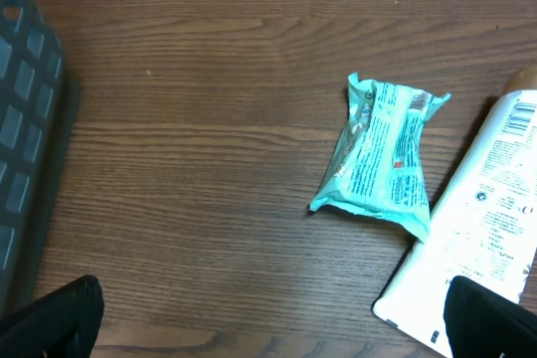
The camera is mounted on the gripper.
To point the jaws dead-on at the grey plastic basket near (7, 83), how much should they move horizontally and vertically in the gripper frame in cm? A rough figure will do.
16 cm to the left; 4 cm up.

Could you work out how far sideways the hand has to go to line up with the teal packet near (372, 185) in cm? A rough figure will do.
7 cm to the right.

Along the tool's pointing axis, how far past the tip is the grey plastic basket in cm? A rough figure will do.
13 cm.

Estimate the camera's range to the teal packet. I need it in cm. A rough figure will do.
22 cm.

